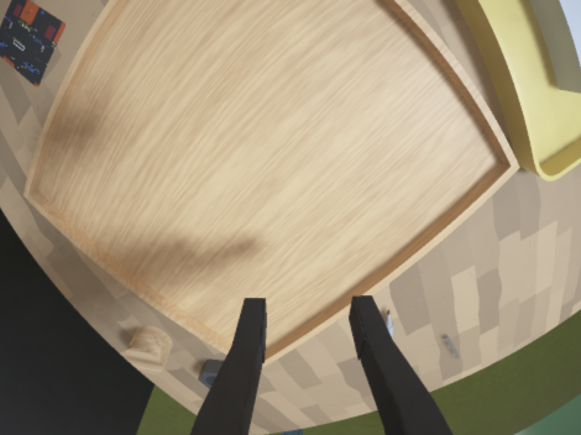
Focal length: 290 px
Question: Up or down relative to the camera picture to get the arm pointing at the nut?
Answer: down

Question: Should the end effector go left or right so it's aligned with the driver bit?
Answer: right

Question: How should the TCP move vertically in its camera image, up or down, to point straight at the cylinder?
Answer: down

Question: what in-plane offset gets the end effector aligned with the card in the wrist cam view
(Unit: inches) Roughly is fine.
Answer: left by 8 in, up by 6 in

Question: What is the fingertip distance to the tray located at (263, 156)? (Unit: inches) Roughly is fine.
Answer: 4 in

